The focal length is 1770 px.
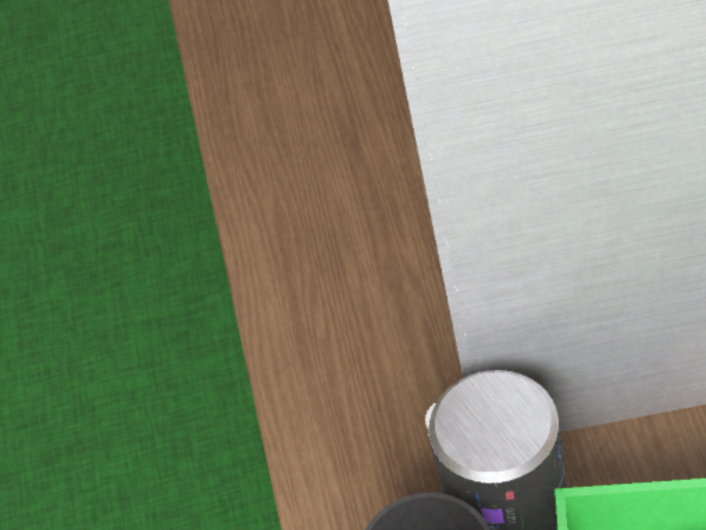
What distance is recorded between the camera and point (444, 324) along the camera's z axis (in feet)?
3.886

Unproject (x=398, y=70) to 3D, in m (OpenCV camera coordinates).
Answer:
(0.034, -0.146, 1.327)

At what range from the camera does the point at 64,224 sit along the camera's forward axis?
2424 millimetres

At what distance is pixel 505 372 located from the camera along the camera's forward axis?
1027 millimetres

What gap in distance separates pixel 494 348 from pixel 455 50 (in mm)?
255

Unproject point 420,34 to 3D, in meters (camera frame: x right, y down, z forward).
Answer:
(0.031, -0.108, 0.823)

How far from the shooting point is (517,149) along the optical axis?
89.8 cm

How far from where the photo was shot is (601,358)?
3.479 ft

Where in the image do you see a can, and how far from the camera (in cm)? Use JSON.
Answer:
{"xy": [502, 458], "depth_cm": 99.2}

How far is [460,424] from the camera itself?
3.309 ft

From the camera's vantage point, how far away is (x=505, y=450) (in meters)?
0.995

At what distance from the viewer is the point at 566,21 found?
82.9 cm
